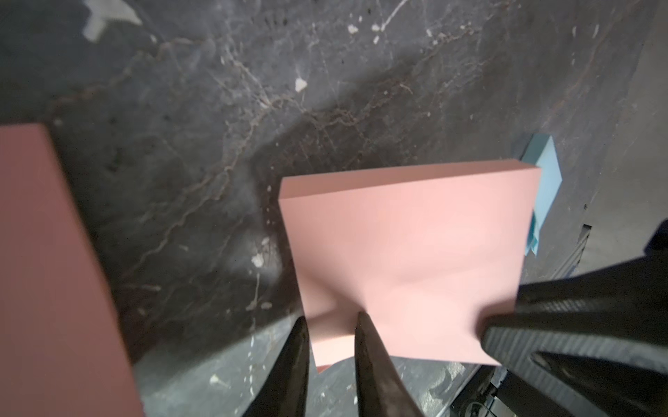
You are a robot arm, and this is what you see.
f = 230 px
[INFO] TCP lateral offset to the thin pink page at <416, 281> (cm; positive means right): 2.9
